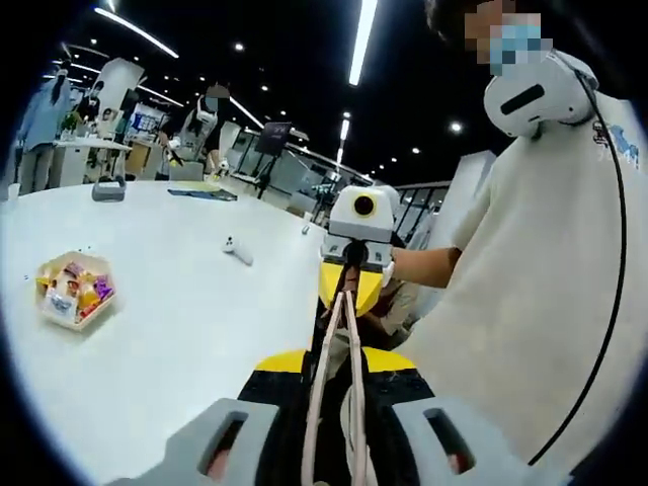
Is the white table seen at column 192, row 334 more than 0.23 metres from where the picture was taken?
yep
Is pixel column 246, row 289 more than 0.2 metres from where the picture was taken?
yep
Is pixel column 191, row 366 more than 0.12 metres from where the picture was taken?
yep
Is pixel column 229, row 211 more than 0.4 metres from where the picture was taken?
yep
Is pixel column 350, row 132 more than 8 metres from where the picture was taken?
nope
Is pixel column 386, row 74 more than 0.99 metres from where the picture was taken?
yep
